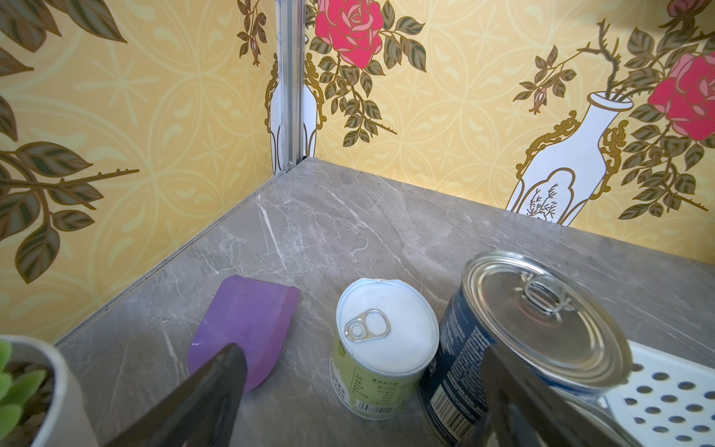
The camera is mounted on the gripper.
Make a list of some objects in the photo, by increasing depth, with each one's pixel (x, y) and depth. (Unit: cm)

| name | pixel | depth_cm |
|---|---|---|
| large blue tin can | [562, 332] | 13.7 |
| small green white can | [387, 335] | 17.4 |
| purple plastic scraper | [255, 315] | 22.1 |
| white plant pot | [555, 186] | 47.8 |

